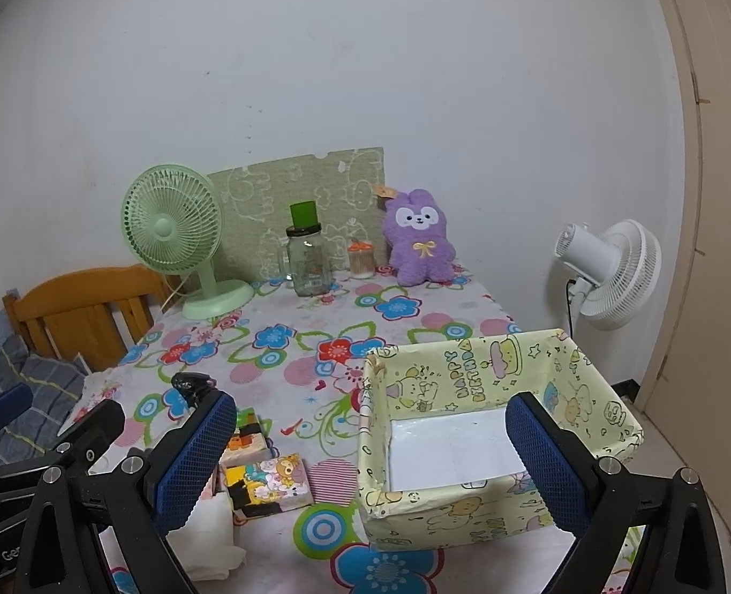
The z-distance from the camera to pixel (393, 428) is 0.315 metres.
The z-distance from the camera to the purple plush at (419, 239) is 0.662 metres.
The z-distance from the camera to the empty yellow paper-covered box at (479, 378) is 0.301 metres.
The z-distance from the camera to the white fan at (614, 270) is 0.621 metres.
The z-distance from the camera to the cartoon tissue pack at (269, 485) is 0.253 metres.
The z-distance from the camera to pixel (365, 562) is 0.196 metres.
